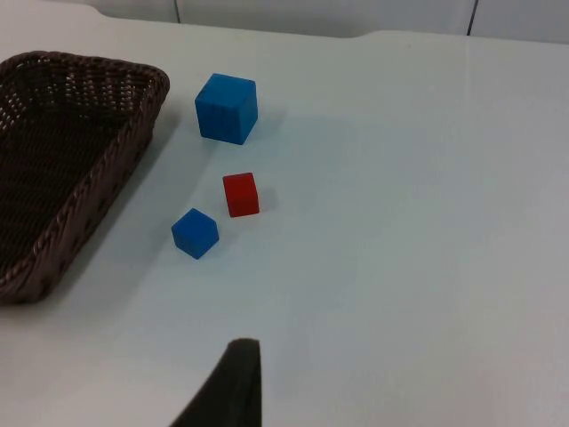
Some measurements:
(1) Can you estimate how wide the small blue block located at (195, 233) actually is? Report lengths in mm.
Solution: About 41 millimeters
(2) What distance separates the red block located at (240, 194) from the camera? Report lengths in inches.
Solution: About 19.9 inches
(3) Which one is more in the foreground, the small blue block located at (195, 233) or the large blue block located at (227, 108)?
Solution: The small blue block
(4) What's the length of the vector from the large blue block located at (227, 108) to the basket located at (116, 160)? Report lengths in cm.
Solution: About 12.7 centimeters
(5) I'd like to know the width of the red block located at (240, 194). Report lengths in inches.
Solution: About 1.1 inches
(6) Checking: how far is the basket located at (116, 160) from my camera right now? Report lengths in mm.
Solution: About 505 millimeters
